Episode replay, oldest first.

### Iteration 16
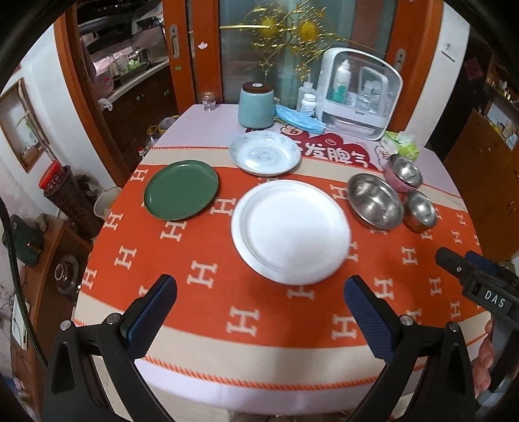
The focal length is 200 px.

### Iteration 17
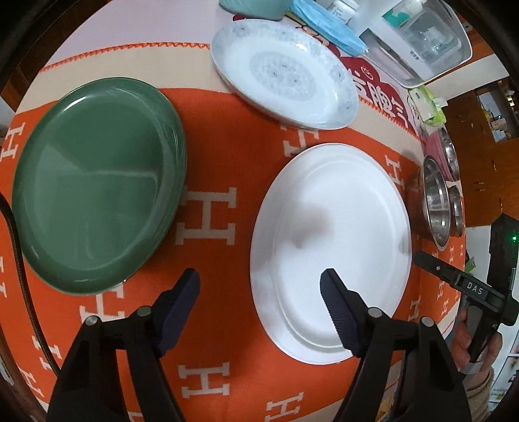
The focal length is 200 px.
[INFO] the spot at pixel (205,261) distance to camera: 14.2 centimetres
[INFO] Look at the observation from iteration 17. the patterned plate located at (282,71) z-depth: 18.0 centimetres
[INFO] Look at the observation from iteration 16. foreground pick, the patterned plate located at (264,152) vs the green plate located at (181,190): the green plate
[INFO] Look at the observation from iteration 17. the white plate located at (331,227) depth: 17.8 centimetres
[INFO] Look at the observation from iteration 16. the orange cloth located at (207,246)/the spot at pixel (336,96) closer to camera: the orange cloth located at (207,246)
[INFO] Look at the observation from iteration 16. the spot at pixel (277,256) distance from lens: 34.6 centimetres
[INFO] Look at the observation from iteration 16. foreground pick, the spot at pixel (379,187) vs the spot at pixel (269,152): the spot at pixel (379,187)
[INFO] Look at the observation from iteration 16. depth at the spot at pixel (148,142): 138.0 centimetres
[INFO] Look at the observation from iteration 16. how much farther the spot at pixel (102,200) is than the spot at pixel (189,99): 41.8 centimetres
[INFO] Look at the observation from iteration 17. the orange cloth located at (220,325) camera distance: 14.0 centimetres
